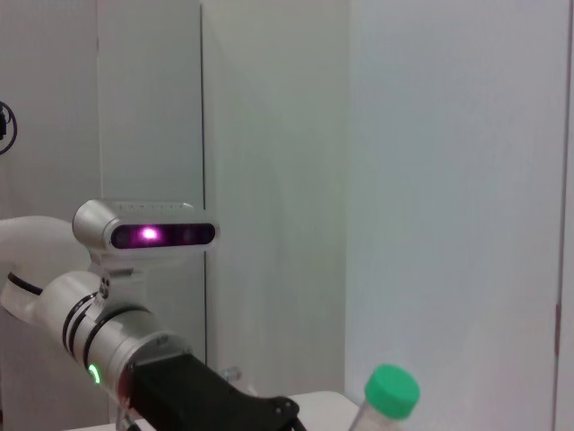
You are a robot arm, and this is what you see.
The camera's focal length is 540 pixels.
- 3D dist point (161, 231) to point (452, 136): 1.4 feet
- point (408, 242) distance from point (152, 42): 5.6 feet
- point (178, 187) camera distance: 7.3 feet
